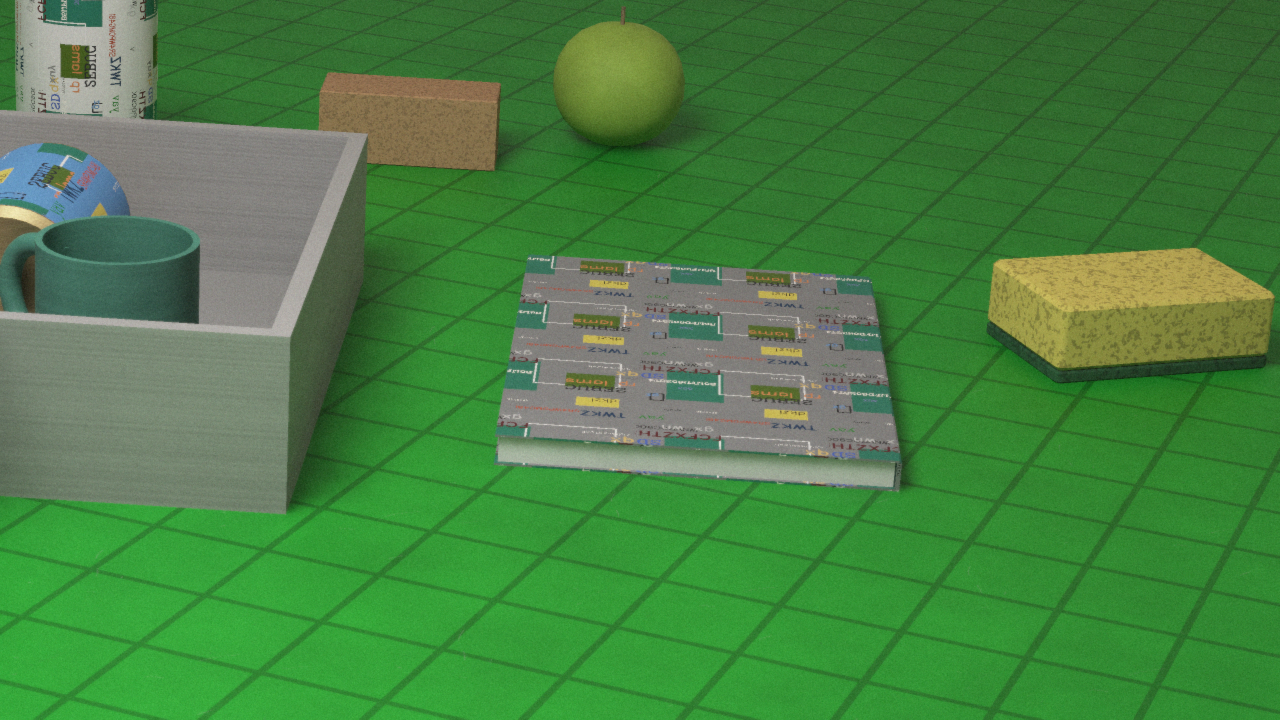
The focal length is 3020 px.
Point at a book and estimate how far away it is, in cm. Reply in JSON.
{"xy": [698, 375], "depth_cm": 134.7}
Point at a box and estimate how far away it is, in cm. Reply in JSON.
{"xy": [416, 119], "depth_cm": 167.0}
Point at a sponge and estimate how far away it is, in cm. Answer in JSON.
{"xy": [1129, 314], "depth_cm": 140.8}
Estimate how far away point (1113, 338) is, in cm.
140.9
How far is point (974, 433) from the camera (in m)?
1.339
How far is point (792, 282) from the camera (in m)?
1.482
